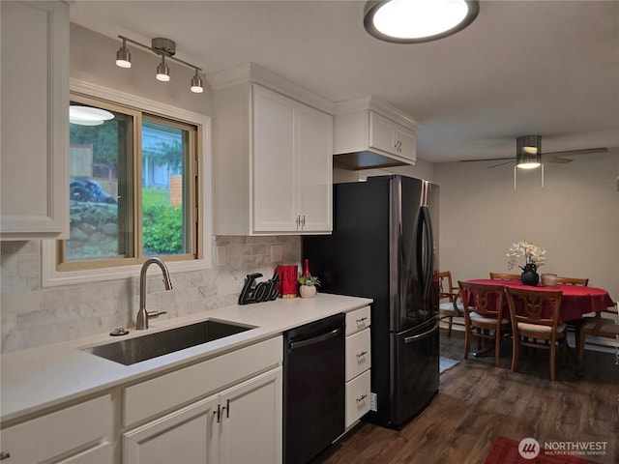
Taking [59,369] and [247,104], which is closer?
[59,369]

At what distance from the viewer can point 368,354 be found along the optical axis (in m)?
2.86

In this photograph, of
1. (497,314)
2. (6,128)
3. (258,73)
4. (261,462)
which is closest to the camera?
(6,128)

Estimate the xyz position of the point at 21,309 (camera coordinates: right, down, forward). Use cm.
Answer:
(-123, 33, 173)

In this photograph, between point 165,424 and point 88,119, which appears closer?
point 165,424

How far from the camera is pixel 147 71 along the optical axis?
2.22m

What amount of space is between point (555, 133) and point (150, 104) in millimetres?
3845

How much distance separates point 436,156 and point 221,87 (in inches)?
146

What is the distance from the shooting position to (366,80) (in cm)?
261

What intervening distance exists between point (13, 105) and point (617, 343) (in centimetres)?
538

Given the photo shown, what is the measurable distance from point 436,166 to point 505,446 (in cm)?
433

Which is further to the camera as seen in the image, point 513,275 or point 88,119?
point 513,275

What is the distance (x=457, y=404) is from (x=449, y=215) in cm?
342

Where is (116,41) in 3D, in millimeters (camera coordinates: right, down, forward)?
(-986, -976, 2066)

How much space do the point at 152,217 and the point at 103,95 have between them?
68cm

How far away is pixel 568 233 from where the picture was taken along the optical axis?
5.20 meters

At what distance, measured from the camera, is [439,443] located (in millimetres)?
2660

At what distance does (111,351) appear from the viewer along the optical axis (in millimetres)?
1896

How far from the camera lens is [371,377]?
2910mm

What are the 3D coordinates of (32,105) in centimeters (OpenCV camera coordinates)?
(-99, -45, 145)

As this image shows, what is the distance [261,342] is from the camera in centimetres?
200

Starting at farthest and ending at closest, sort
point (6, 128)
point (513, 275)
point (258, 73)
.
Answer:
point (513, 275) → point (258, 73) → point (6, 128)

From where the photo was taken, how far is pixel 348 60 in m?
2.28
